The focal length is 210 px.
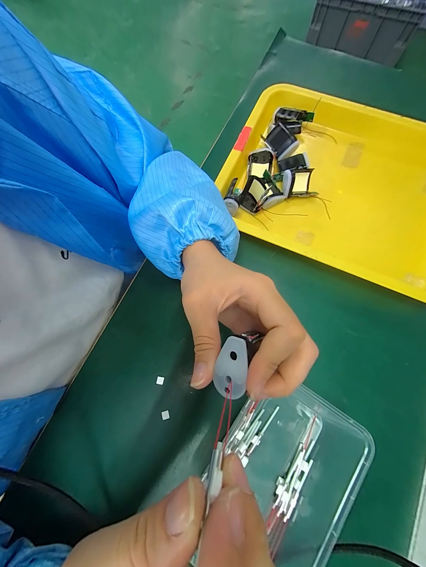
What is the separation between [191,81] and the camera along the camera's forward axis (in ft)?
4.86

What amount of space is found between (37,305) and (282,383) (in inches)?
8.73

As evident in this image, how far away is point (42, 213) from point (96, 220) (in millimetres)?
63

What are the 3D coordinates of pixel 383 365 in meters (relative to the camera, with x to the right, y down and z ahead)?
(0.205, 0.098, 0.251)

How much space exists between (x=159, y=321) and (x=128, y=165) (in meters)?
0.19

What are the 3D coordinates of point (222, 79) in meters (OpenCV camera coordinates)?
(0.061, -1.377, 1.409)

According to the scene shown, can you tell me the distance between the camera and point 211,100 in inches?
57.39

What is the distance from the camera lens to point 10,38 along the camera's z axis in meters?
0.14

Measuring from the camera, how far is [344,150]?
1.073 feet

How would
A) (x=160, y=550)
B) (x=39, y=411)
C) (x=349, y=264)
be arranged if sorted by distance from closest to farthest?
(x=160, y=550)
(x=39, y=411)
(x=349, y=264)

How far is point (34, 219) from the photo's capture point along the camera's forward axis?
16.4 centimetres

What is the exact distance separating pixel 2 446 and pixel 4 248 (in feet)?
0.54

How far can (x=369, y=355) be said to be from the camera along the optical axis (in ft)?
0.83

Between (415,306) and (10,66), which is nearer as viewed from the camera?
(10,66)

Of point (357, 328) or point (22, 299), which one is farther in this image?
point (357, 328)

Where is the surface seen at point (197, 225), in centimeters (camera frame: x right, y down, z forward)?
(-1.5, -5.5, 19.9)

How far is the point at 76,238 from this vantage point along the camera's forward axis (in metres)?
0.19

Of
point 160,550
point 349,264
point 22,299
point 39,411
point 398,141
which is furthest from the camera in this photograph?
point 398,141

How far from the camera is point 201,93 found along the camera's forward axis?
4.849ft

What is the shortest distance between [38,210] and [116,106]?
166 millimetres

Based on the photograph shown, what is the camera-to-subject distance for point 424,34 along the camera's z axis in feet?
5.25

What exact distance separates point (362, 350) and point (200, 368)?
0.759ft
